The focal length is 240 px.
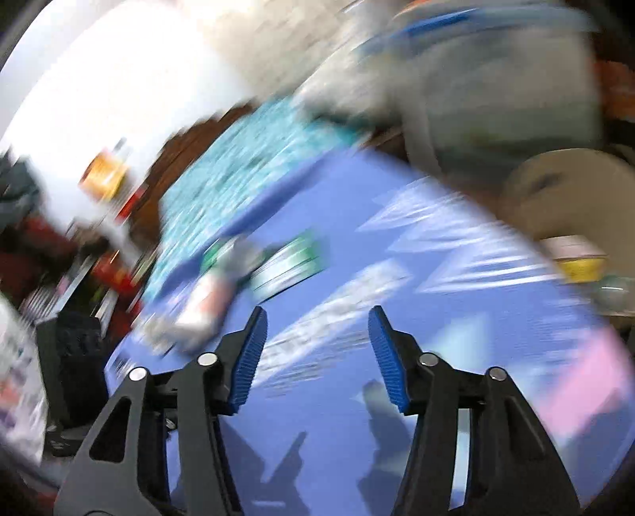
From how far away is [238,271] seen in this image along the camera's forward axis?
32.9 cm

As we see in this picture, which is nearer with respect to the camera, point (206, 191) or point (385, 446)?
point (385, 446)

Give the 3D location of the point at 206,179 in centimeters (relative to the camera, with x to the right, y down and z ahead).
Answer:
(-80.0, -55.8, 159.9)

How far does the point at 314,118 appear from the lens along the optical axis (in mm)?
693

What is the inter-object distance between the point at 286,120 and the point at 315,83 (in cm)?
99.7

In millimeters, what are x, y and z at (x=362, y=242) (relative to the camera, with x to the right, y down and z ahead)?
(52, -15, 276)

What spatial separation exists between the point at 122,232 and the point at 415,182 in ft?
8.18

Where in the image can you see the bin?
(572,199)

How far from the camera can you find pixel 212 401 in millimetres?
63

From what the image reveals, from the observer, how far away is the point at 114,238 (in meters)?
1.76

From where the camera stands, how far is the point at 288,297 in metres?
0.28

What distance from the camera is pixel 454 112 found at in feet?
1.10

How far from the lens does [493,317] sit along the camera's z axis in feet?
0.43

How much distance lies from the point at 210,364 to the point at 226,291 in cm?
27.0

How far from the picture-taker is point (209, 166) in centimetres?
175.0

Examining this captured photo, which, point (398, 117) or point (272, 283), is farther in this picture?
point (398, 117)

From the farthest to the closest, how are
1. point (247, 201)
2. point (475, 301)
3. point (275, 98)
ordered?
point (275, 98), point (247, 201), point (475, 301)

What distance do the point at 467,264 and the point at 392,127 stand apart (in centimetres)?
49.0
